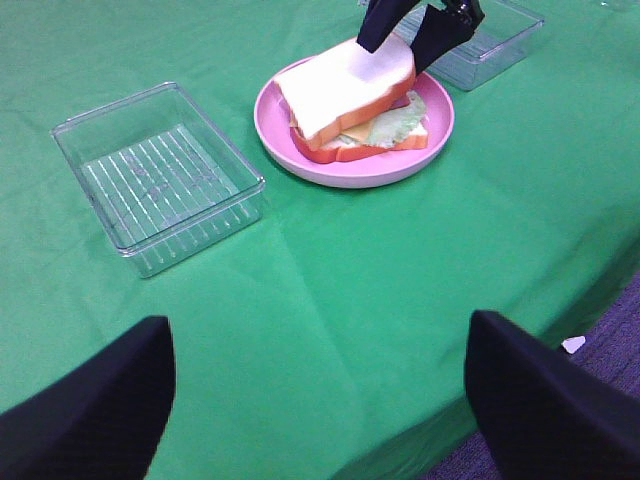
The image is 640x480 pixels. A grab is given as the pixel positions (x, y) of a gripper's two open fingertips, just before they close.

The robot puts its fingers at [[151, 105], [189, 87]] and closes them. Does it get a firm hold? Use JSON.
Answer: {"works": false, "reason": "slips"}

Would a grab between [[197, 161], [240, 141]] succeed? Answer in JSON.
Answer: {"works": true}

